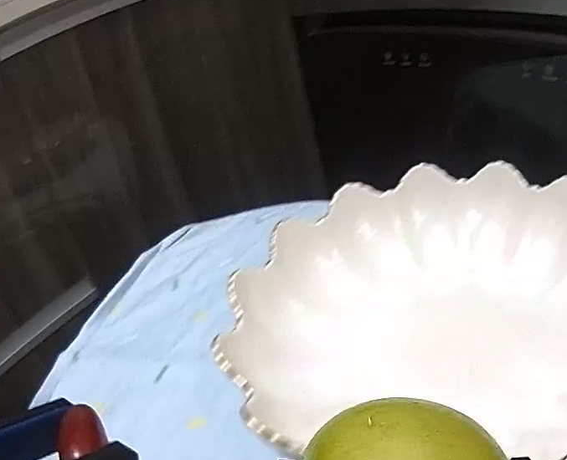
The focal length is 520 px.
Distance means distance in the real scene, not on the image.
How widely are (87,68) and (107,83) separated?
0.036 metres

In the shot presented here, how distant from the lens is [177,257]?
1.719 feet

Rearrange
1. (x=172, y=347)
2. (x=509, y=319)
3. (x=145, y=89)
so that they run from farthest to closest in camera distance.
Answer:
(x=145, y=89) → (x=172, y=347) → (x=509, y=319)

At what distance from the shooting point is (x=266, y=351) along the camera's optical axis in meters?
0.318

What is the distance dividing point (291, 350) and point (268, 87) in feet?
1.800

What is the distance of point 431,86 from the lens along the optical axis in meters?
0.600

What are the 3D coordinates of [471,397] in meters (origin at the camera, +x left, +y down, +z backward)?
(-0.111, 0.099, -0.279)

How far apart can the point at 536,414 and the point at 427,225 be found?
181mm

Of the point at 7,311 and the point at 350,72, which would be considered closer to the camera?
the point at 7,311

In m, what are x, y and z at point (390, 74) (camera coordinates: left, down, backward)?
(-0.128, -0.205, -0.640)

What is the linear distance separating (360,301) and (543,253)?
14.2 cm

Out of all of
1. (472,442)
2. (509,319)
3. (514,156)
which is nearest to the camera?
(472,442)

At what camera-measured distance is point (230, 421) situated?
1.066 feet

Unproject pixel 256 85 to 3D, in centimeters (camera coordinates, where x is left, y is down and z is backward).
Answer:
(4.8, -22.3, -77.8)

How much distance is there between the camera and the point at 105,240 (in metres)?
0.683

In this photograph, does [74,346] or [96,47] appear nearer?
[74,346]

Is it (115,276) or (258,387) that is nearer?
(258,387)

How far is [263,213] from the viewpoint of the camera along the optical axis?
55.9 centimetres

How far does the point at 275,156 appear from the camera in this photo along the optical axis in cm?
83.8

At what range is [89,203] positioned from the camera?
655mm

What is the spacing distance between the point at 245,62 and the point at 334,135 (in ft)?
0.586

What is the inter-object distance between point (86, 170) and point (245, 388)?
0.473 metres

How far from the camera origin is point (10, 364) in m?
0.614
